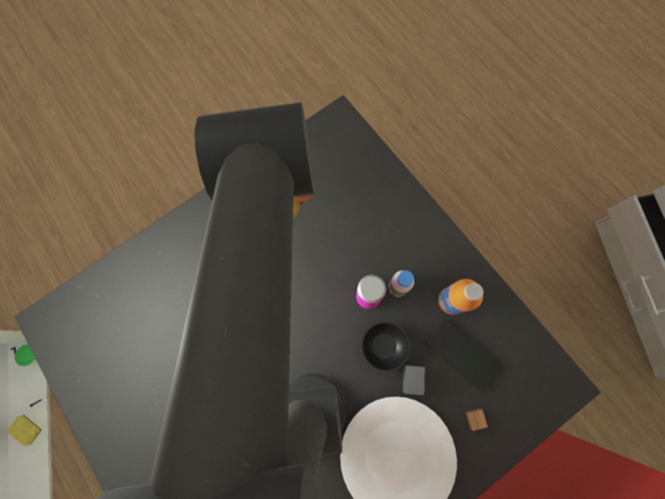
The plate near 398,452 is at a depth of 31 in.
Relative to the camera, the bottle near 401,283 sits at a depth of 29 in.
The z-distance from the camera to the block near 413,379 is 31 in.
